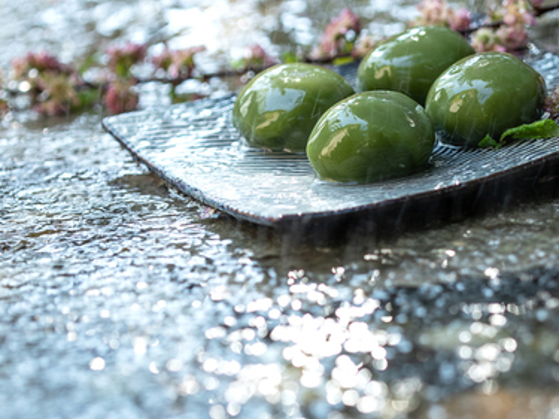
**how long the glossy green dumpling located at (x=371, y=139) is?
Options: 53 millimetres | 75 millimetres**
53 millimetres

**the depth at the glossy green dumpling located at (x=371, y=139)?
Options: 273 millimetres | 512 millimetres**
512 millimetres

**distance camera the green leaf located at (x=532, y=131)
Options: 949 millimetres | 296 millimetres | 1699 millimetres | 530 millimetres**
530 millimetres

